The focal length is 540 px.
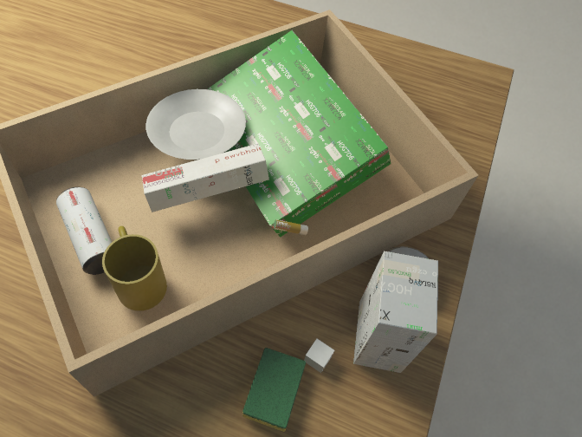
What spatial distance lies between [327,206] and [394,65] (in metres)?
0.36

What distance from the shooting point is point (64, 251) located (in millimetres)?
799

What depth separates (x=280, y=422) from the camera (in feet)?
2.22

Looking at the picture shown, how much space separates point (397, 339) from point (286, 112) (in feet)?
1.30

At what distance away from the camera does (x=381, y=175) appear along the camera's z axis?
0.92 m

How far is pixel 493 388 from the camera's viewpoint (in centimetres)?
136.6

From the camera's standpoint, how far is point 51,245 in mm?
802

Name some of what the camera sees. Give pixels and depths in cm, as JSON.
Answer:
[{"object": "plate", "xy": [196, 124], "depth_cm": 86.0}, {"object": "block", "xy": [319, 355], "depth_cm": 72.2}, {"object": "battery", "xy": [290, 227], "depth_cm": 78.3}, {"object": "can", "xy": [84, 228], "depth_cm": 76.2}]

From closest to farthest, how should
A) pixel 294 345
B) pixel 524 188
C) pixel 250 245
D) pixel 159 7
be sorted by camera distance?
pixel 294 345
pixel 250 245
pixel 159 7
pixel 524 188

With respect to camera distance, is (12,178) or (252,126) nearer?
(12,178)

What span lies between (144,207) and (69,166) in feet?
0.51

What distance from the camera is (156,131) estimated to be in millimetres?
831

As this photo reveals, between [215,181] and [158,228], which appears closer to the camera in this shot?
[215,181]

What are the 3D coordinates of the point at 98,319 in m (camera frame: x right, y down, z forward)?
(-0.274, 0.144, 0.749)

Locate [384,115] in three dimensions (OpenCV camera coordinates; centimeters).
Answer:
(15.7, -17.2, 91.1)

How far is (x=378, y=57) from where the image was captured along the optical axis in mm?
1067

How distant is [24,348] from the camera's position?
722mm

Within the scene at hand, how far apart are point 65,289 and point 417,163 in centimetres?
58.0
